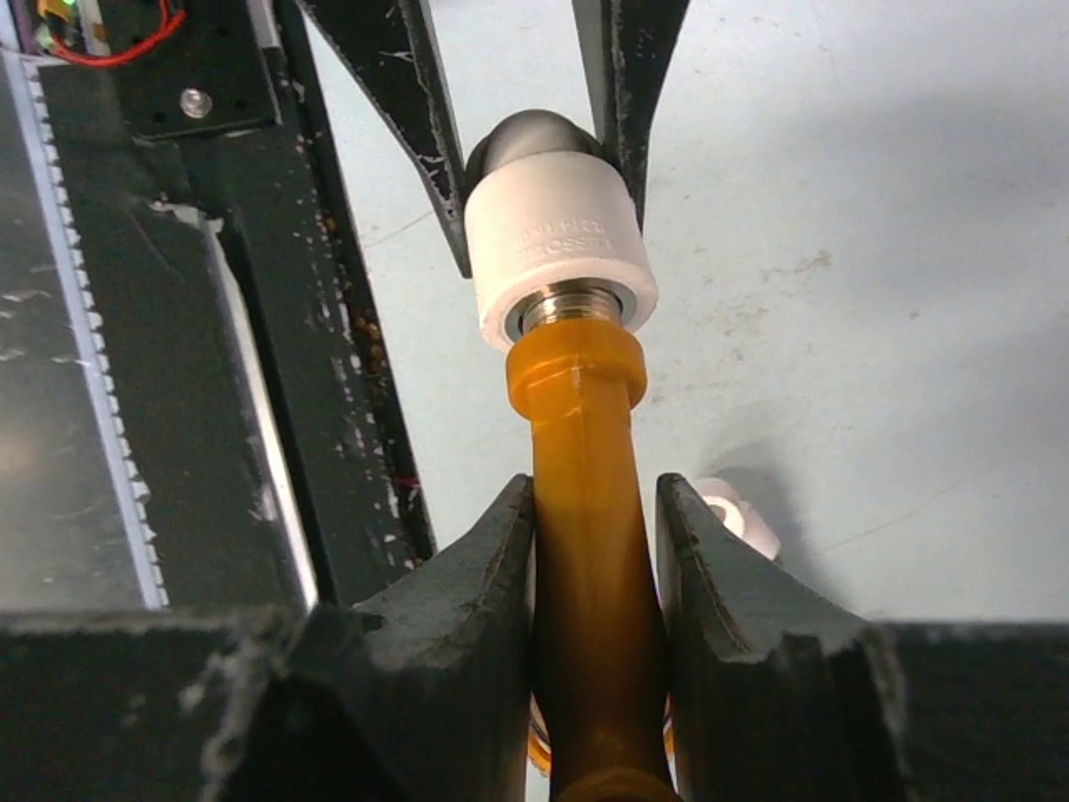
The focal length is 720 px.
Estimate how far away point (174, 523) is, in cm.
35.8
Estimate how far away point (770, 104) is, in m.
0.445
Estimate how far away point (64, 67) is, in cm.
35.9
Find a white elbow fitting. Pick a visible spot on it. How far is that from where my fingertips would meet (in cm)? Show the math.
Where the fingertips would meet: pixel (598, 488), depth ≈ 14.9 cm
White elbow fitting: pixel (550, 209), depth ≈ 14.1 cm
Forward = object depth − fingertip depth = 14.1 − 14.9 = -0.8 cm
Right of the fingertips ≈ -0.9 cm
Down from the fingertips ≈ -5.6 cm
Straight-line distance = √(forward² + right² + down²) = √((-0.8)² + (-0.9)² + (-5.6)²) = 5.7 cm
